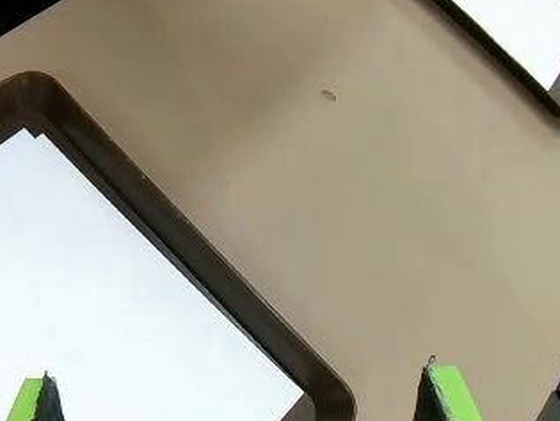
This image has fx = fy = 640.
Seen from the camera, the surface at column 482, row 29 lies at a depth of 70.3 cm.
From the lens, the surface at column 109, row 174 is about 50.0 cm away.
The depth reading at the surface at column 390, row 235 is 58.1 cm.
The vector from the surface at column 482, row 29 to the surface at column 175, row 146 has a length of 39.6 cm.
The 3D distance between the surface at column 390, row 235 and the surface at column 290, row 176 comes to 10.6 cm.
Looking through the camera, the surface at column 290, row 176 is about 57.0 cm away.
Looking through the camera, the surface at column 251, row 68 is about 60.3 cm away.
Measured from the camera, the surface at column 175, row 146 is 54.4 cm away.
